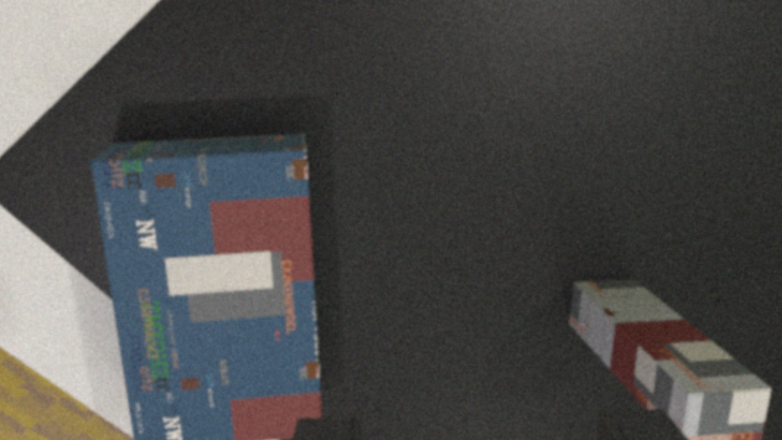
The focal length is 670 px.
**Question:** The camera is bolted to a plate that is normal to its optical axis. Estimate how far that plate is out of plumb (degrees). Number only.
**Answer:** 70

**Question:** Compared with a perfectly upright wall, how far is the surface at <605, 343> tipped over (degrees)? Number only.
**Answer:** 0

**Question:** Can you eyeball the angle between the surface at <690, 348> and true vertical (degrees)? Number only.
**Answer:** 0

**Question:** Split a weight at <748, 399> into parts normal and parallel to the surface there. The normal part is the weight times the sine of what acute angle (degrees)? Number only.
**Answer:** 89

